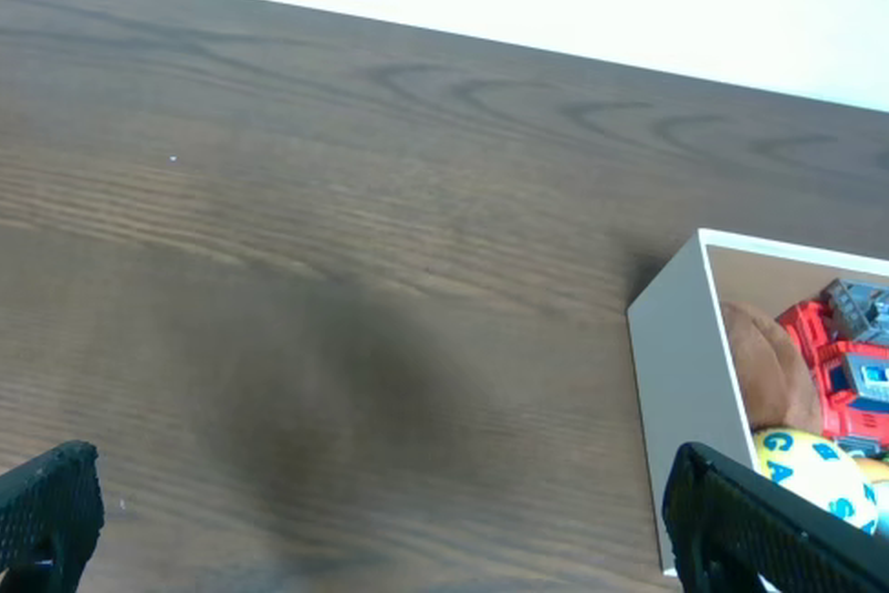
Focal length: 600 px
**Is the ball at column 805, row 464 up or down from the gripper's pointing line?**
down

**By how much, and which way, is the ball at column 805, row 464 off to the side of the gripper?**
219 millimetres right

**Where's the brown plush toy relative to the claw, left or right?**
right

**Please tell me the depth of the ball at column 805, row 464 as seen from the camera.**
298 millimetres

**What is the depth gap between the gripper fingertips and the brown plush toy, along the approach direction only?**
199 millimetres

